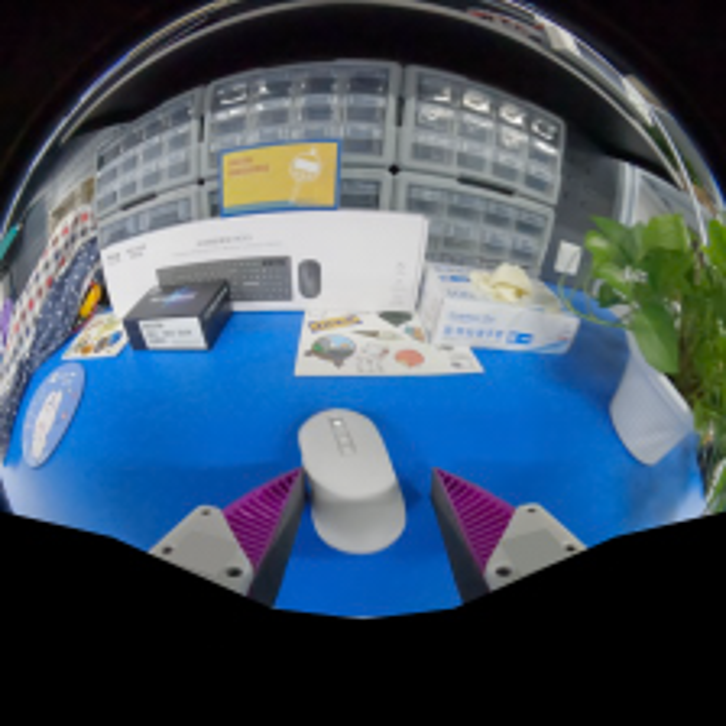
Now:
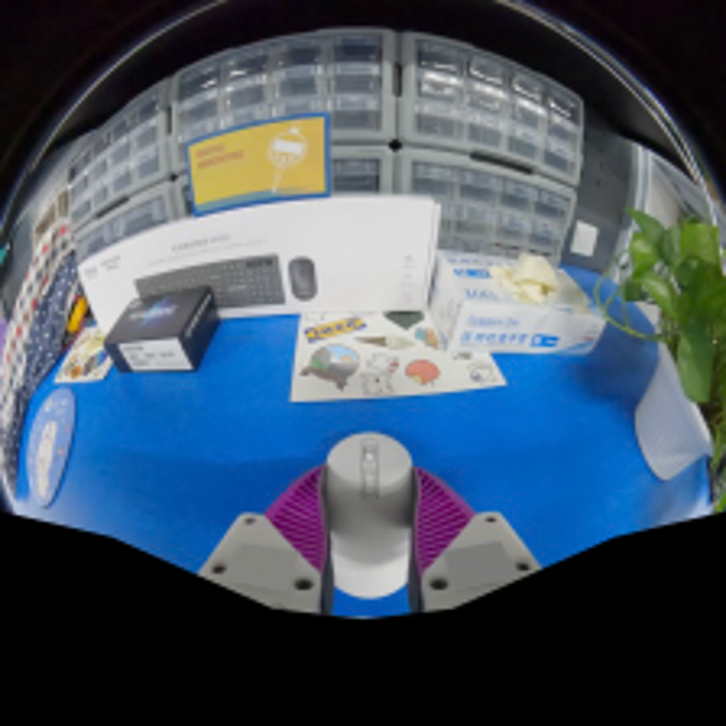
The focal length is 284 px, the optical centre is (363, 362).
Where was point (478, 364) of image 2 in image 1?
[458, 355]
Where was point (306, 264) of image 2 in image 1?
[313, 266]
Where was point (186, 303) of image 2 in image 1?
[205, 291]
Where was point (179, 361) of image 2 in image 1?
[196, 340]
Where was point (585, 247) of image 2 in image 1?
[568, 266]
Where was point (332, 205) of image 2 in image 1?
[339, 217]
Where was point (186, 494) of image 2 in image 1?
[192, 447]
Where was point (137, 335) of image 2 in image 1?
[159, 313]
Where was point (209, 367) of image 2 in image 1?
[220, 351]
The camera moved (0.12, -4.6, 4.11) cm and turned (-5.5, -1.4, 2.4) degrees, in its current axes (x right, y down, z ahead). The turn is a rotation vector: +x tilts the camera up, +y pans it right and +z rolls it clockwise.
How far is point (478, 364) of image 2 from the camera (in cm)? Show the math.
Same point in image 1: (458, 355)
Lens distortion: small
Without the rotation = (458, 355) rotated by (5.5, 1.4, -2.4) degrees = (466, 323)
Disparity in y = 323 - 364 = -41 px
Pixels from centre = 323 - 362 = -39 px
Depth = (focal length * move down - pixels from centre * move ahead) / disparity = (284 * (-4.6) - (-39) * 4.11) / (-41) = (-1306.4 - (-160.29)) / (-41) = -1146.11 / (-41) = 28.0 cm
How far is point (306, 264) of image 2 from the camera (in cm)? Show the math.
Same point in image 1: (313, 266)
Lens distortion: small
Without the rotation = (313, 266) rotated by (5.5, 1.4, -2.4) degrees = (314, 237)
Disparity in y = 237 - 264 = -27 px
Pixels from centre = 237 - 362 = -125 px
Depth = (focal length * move down - pixels from centre * move ahead) / disparity = (284 * (-4.6) - (-125) * 4.11) / (-27) = (-1306.4 - (-513.75)) / (-27) = -792.65 / (-27) = 29.4 cm
